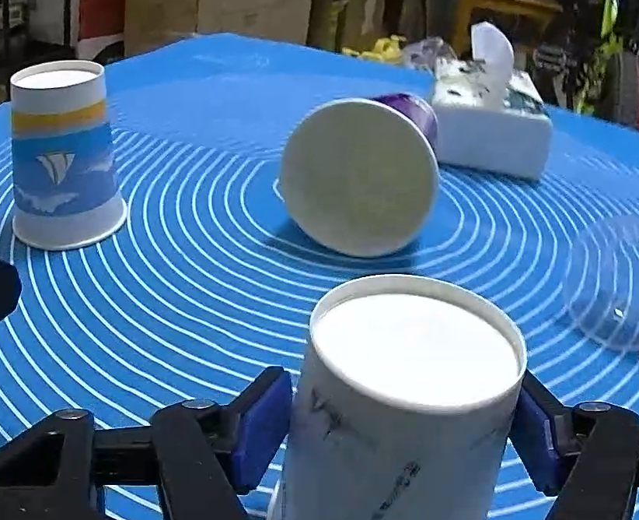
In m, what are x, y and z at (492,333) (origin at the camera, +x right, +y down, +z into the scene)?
(0.038, 0.016, 0.123)

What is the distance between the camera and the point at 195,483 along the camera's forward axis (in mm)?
75

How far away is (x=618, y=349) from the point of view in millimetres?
251

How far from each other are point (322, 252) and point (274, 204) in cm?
5.7

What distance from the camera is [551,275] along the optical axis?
0.999 ft

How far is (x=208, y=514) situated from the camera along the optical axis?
0.067 metres

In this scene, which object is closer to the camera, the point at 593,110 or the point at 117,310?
the point at 117,310

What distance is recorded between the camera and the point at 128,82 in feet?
1.743

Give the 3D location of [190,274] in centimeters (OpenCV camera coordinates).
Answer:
(-6.4, 0.7, 28.1)

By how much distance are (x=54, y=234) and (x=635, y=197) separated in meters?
0.408

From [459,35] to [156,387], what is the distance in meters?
2.026

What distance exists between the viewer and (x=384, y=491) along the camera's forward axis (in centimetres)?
11.0

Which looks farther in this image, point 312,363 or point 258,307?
point 258,307

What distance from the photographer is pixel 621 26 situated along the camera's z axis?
990 mm

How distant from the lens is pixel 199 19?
1065mm

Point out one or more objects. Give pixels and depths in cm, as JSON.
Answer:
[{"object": "blue mat", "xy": [172, 323], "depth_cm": 24.9}, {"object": "white paper cup", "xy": [397, 424], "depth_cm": 10.5}]

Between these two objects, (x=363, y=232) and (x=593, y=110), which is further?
(x=593, y=110)
